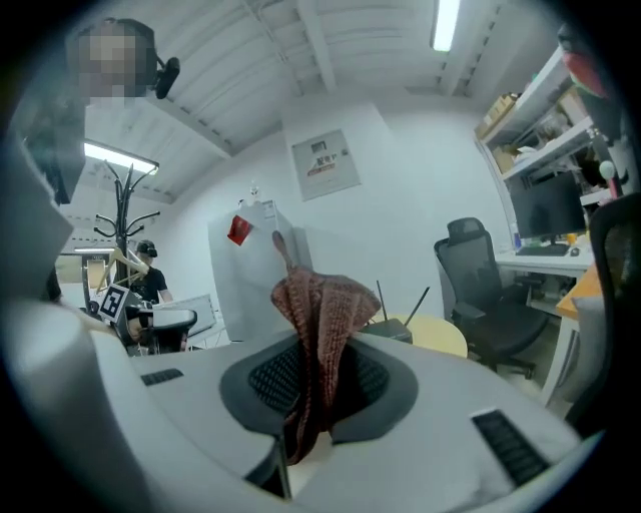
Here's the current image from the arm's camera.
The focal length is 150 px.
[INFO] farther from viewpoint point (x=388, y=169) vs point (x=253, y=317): Point (x=388, y=169)
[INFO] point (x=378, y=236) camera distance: 101.6 centimeters
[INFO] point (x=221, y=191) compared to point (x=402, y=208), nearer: Point (x=402, y=208)
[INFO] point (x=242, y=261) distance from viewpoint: 85.7 centimeters
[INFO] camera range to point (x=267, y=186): 146.6 centimeters
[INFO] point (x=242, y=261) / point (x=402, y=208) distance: 111.2 centimeters
